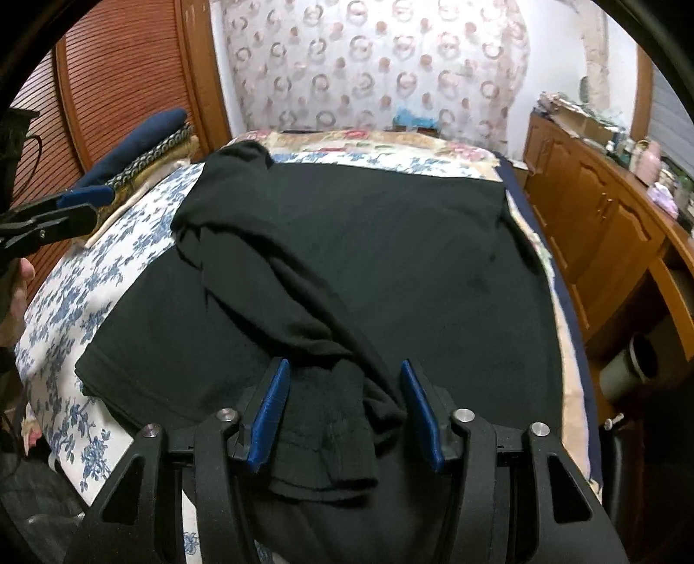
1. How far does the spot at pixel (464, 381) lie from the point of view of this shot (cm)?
13.0 cm
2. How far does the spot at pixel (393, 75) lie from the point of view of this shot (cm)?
133.9 cm
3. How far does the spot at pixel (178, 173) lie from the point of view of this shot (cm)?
35.3 cm
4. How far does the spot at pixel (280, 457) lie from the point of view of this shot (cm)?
9.5 cm
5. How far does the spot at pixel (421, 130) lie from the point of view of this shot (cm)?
142.3 cm
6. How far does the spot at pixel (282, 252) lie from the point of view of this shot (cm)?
14.8 cm
